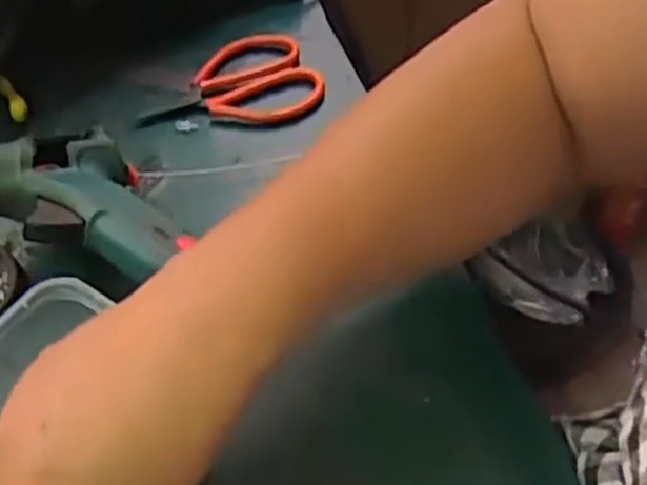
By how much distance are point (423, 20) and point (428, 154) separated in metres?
0.640

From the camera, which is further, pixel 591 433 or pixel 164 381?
pixel 591 433

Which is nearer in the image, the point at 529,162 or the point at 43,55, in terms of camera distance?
the point at 529,162

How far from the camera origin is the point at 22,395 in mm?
263

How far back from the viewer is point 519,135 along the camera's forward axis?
328mm

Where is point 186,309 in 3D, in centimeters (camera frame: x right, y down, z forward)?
(-4.5, 2.2, 25.7)

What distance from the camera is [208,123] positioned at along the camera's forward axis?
0.474 meters

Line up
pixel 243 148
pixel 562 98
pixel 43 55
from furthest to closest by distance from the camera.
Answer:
1. pixel 43 55
2. pixel 243 148
3. pixel 562 98

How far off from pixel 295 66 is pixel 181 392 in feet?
0.938

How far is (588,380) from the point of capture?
3.849 feet

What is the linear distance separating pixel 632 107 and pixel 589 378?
91.2 cm

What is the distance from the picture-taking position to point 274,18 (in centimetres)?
52.4

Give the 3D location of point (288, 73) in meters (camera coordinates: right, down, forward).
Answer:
(-0.022, -0.105, 0.489)

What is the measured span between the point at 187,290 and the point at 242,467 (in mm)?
102

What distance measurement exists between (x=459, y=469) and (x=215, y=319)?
0.141 m

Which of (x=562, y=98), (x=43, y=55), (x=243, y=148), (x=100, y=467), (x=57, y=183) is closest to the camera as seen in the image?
(x=100, y=467)

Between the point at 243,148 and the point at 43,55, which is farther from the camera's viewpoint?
the point at 43,55

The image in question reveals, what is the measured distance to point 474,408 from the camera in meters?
0.352

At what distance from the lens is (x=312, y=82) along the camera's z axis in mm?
487

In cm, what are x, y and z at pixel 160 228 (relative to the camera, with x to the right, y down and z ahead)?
(-7.6, -0.6, 36.0)

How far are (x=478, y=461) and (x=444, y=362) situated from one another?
45mm

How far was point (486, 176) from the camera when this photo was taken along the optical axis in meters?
0.330

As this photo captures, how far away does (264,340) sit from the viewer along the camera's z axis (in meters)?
0.264
